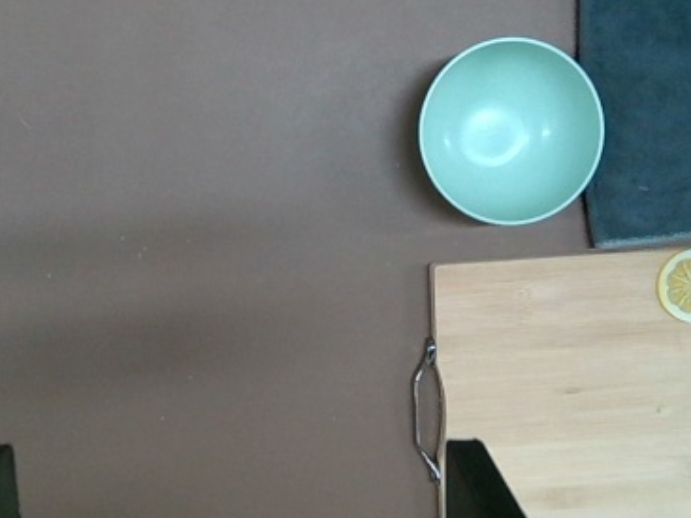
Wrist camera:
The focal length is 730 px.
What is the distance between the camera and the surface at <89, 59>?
Roughly 21.0 inches from the viewpoint.
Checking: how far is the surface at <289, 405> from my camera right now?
Around 23.3 inches.
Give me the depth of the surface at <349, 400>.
Maybe 23.4 inches.
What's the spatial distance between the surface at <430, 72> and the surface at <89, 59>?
It's about 10.4 inches.
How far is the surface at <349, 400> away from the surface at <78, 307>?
Looks like 8.9 inches.
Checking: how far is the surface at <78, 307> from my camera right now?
Maybe 22.2 inches.
